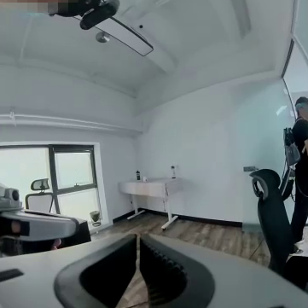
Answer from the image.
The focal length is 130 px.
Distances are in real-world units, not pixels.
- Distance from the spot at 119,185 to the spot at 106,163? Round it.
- around 2 feet
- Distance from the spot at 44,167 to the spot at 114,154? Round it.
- around 5 feet
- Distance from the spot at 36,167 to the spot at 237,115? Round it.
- around 12 feet
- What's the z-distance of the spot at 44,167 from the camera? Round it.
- around 6 feet
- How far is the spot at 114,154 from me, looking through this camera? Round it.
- around 9 feet
